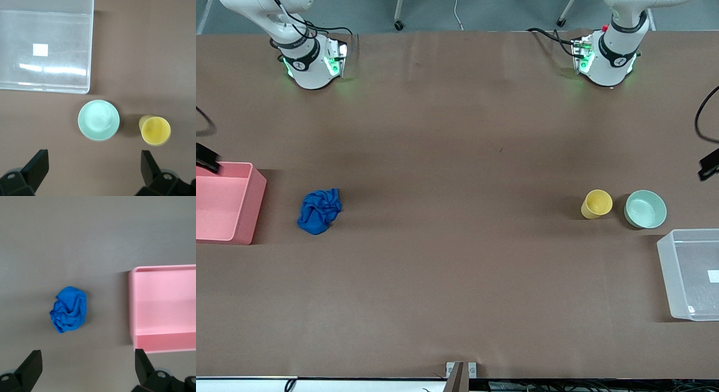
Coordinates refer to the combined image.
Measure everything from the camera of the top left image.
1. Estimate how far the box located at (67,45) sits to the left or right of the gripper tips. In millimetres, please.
left by 103 millimetres
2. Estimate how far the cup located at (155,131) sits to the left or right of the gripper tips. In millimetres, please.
right by 164 millimetres
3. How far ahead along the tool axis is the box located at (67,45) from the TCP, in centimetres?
about 32.8 centimetres
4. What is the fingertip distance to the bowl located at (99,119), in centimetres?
about 33.1 centimetres
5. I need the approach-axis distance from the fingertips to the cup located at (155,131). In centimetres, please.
about 31.2 centimetres
